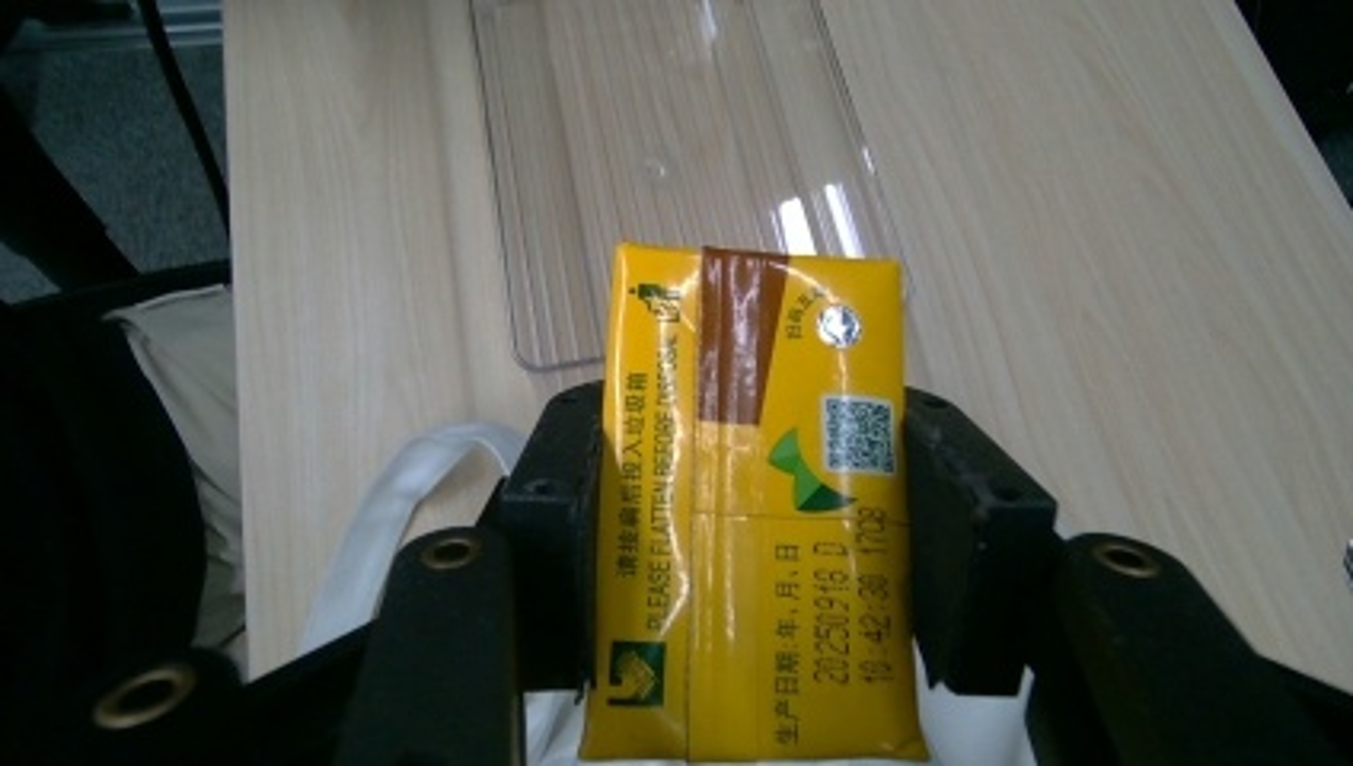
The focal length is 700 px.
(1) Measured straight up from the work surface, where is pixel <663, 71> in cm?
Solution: ~0.0 cm
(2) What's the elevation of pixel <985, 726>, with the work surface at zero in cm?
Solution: ~3.2 cm
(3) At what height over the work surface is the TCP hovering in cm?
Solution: ~20.9 cm
